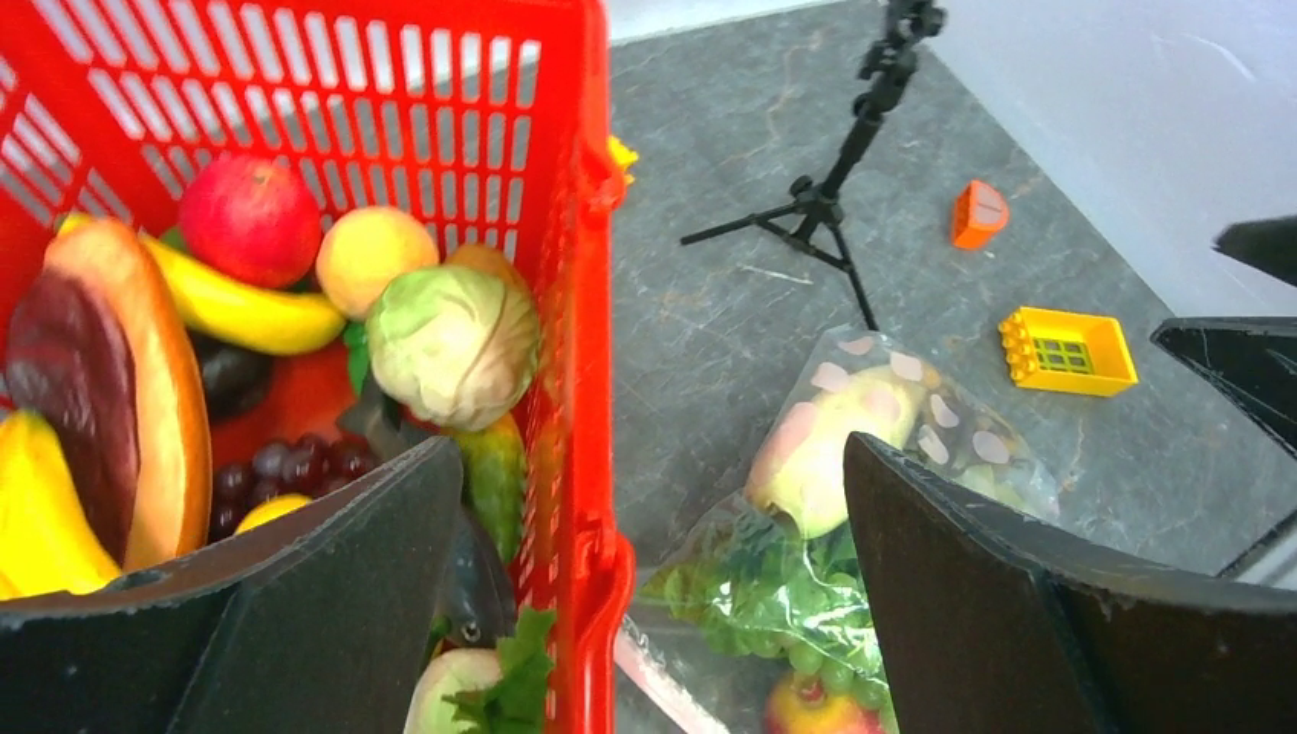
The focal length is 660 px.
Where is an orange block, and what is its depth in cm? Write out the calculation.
Pixel: (979, 214)
Edge pixels: (951, 239), (998, 192)
Size in the image = sqrt((998 - 951)**2 + (239 - 192)**2) = 66 px
Actual size ~ 6.3 cm
Depth = focal length * actual size / size in the image = 660 * 6.3 / 66 = 63.0 cm
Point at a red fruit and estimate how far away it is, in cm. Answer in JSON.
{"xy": [248, 219], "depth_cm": 38.2}
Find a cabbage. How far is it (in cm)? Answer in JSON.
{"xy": [450, 344], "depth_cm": 34.7}
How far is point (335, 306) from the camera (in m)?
0.428
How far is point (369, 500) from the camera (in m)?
0.104
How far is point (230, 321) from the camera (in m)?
0.384
